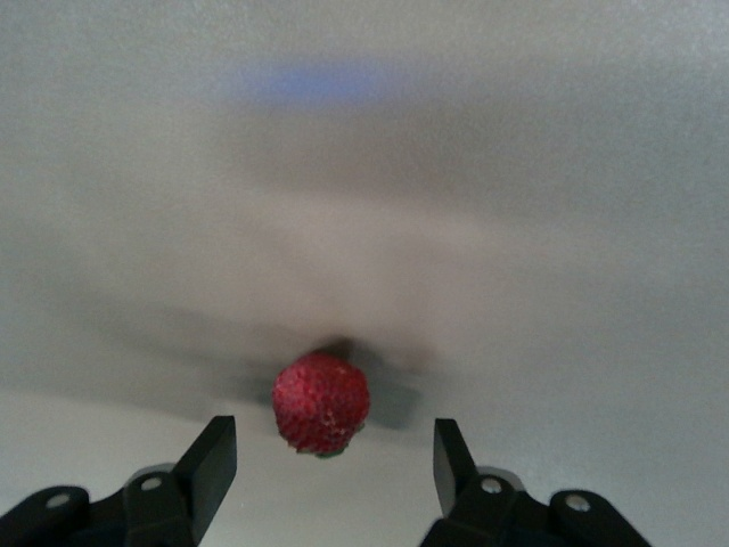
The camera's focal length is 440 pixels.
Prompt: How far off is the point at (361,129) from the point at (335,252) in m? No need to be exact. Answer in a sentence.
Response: The real-world distance between the point at (335,252) and the point at (361,129) is approximately 0.04 m.

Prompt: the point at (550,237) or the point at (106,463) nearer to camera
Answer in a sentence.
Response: Between the point at (550,237) and the point at (106,463), the one more in the foreground is the point at (550,237).

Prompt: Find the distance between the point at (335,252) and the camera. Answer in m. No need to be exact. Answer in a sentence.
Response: Along the camera's viewing axis, the point at (335,252) is 0.14 m out.

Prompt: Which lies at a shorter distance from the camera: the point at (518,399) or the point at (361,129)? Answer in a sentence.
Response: Of the two, the point at (518,399) and the point at (361,129), the one nearest the camera is the point at (361,129).

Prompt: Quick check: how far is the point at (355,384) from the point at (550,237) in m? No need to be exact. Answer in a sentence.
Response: As the crow flies, the point at (355,384) to the point at (550,237) is 0.07 m.

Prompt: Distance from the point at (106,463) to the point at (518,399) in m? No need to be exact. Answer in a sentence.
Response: The distance from the point at (518,399) to the point at (106,463) is 0.17 m.

